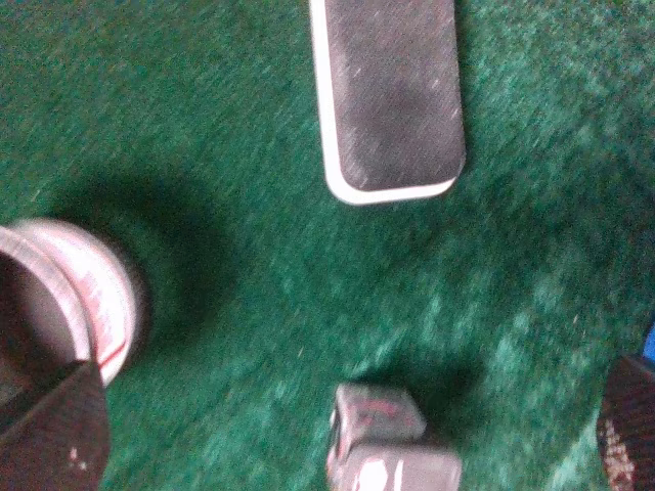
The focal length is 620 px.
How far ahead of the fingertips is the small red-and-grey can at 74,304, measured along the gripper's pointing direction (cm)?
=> around 7.8cm
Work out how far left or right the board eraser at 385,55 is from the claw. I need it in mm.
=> 19mm to the right
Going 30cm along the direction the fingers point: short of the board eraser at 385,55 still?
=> no
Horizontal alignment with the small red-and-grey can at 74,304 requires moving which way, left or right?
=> left
